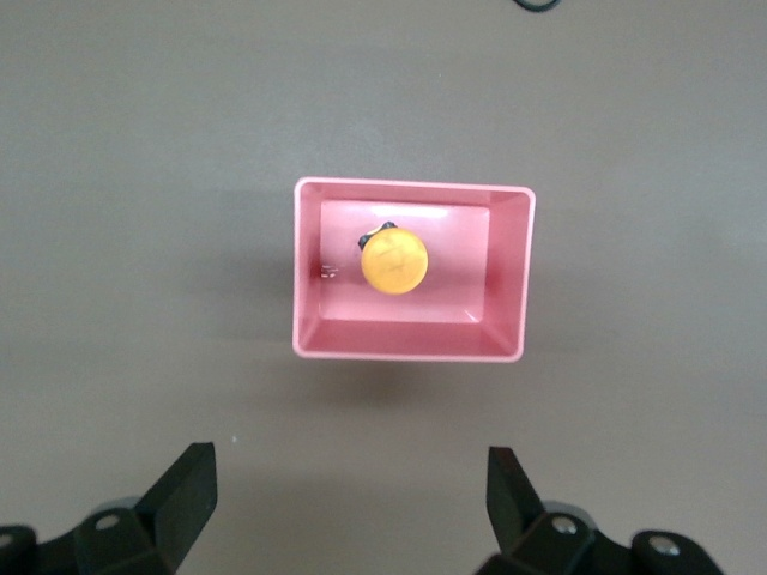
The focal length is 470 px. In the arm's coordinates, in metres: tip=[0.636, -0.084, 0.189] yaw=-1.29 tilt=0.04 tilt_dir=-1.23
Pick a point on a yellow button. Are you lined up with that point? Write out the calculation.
Yellow button: at (396, 258)
Going straight down, the gripper lands at: (358, 362)
Gap right in the image ~ 0.024 m
Gap up in the image ~ 0.065 m
Image right, in the arm's axes = (cos(yaw), sin(yaw)) = (cos(-1.29), sin(-1.29)) = (0.277, -0.961)
Image up, in the arm's axes = (-sin(yaw), cos(yaw)) = (0.961, 0.277)
Move = gap right * image right + gap up * image up = 0.024 * (0.277, -0.961) + 0.065 * (0.961, 0.277) = (0.069, -0.005) m
New position = tip + move = (0.636, -0.084) + (0.069, -0.005) = (0.705, -0.089) m
Distance to move = sqrt(0.069**2 + (-0.005)**2) = 0.069 m
Lined up (within 0.02 m)? 0.069 >= 0.02, so no
